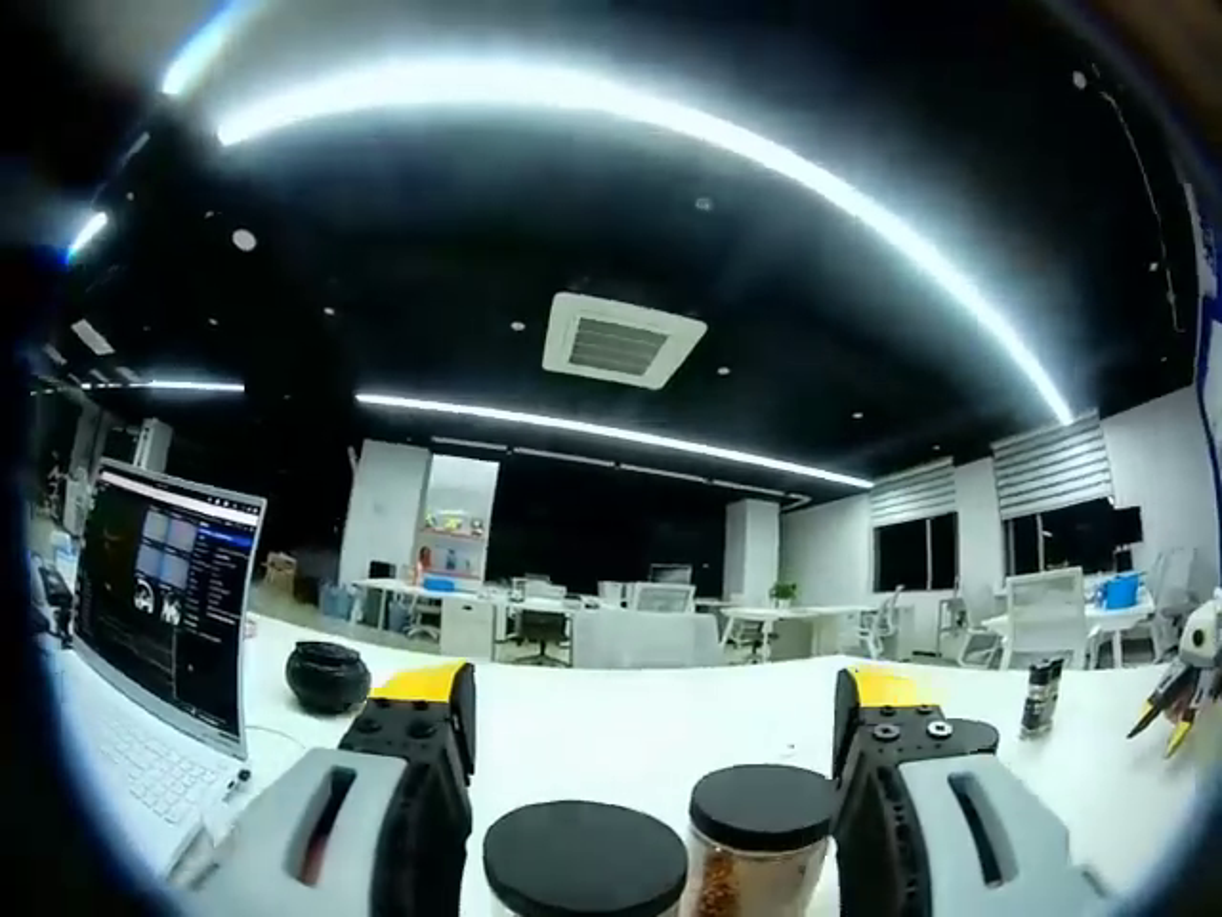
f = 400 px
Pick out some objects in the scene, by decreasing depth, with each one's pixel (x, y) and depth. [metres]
green potted plant: [783, 593], 4.293 m
white window blind: [928, 490], 4.289 m
white desk: [768, 618], 3.616 m
white office chair: [877, 625], 3.090 m
white office chair: [468, 627], 2.703 m
ceiling air conditioner: [608, 341], 2.421 m
white office chair: [642, 597], 2.256 m
white office chair: [627, 639], 1.067 m

